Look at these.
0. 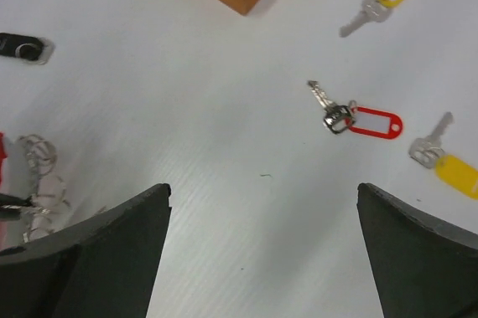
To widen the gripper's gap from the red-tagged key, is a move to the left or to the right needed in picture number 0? left
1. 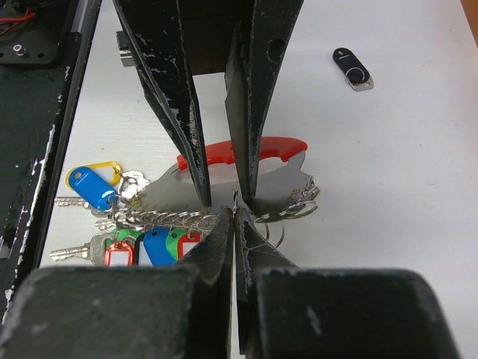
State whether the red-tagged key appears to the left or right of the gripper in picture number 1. left
